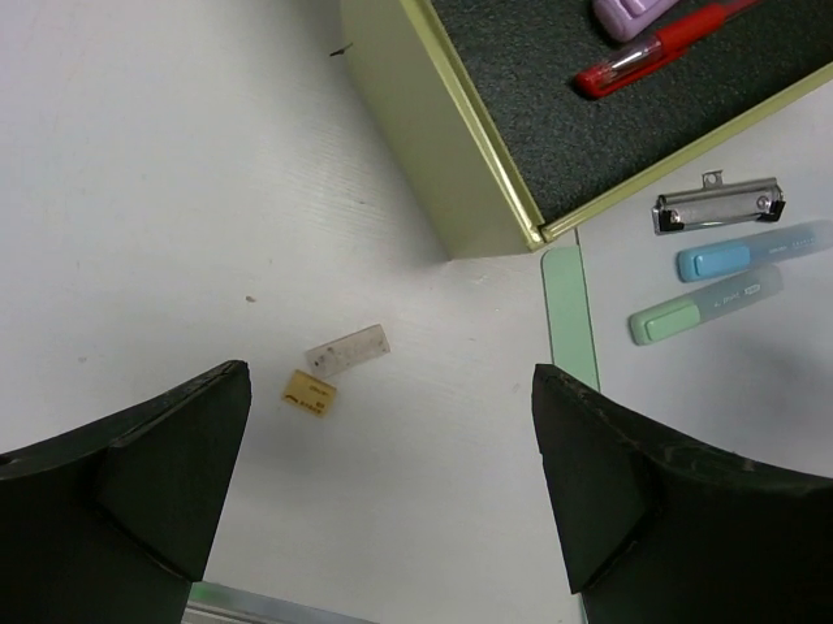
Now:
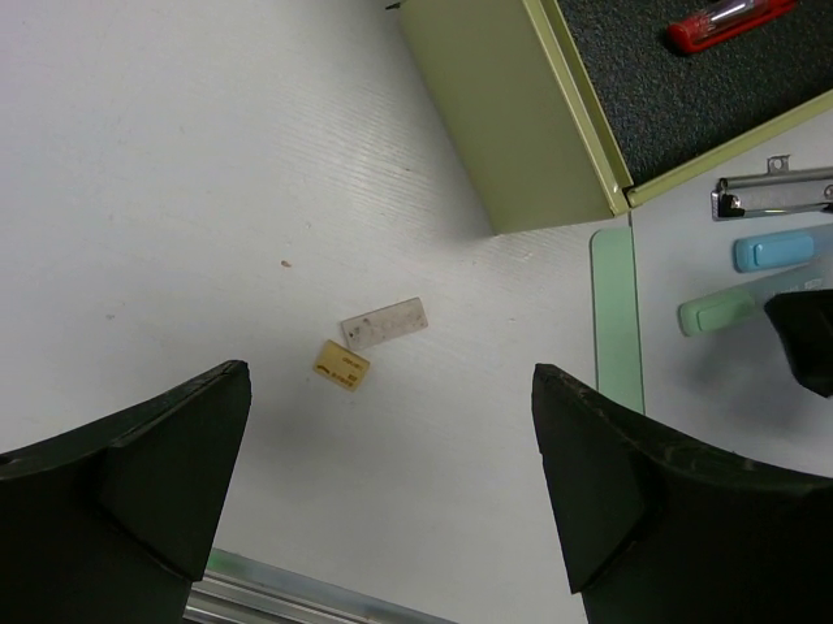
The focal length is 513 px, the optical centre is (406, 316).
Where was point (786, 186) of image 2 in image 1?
[721, 199]
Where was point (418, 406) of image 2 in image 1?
[386, 428]
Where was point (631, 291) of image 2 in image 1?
[584, 306]
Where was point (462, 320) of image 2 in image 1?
[423, 343]
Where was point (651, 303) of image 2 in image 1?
[603, 316]
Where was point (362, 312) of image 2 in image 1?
[326, 341]
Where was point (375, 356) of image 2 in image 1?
[341, 383]
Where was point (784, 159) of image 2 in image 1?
[717, 174]
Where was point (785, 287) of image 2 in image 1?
[727, 295]
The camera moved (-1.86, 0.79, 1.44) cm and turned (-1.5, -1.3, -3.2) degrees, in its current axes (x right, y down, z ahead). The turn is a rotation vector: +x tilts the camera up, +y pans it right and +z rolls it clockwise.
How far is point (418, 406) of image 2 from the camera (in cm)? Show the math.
Match in image 1: (386, 428)
Lens distortion: small
Without the rotation = (386, 428) rotated by (1.5, 1.3, 3.2) degrees = (392, 413)
Disparity in x = 392 − 418 = -26 px
Pixels from centre = 392 − 406 = -14 px
Depth = (focal length × move right − pixels from centre × move ahead) ÷ disparity = (513 × (-1.86) − (-14) × 1.44) ÷ (-26) = (-954.18 − (-20.16)) ÷ (-26) = -934.02 ÷ (-26) = 35.9 cm
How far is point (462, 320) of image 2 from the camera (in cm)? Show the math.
Match in image 1: (423, 343)
Lens distortion: small
Without the rotation = (423, 343) rotated by (1.5, 1.3, 3.2) degrees = (433, 331)
Disparity in x = 433 − 462 = -29 px
Pixels from centre = 433 − 406 = 27 px
Depth = (focal length × move right − pixels from centre × move ahead) ÷ disparity = (513 × (-1.86) − 27 × 1.44) ÷ (-29) = (-954.18 − 38.88) ÷ (-29) = -993.06 ÷ (-29) = 34.2 cm
